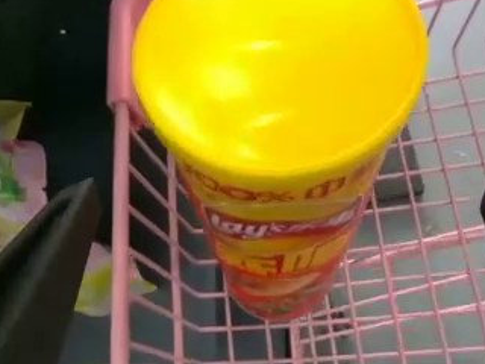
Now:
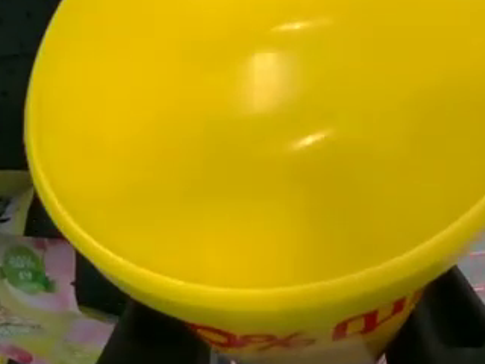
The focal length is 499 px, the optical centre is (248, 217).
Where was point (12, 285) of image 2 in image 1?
out of view
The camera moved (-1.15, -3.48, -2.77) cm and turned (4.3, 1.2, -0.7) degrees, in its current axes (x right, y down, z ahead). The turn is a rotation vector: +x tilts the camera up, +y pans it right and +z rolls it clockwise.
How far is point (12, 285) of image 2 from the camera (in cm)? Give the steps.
Match in image 1: out of view, so can't triangulate
Estimated depth ≈ 30.8 cm
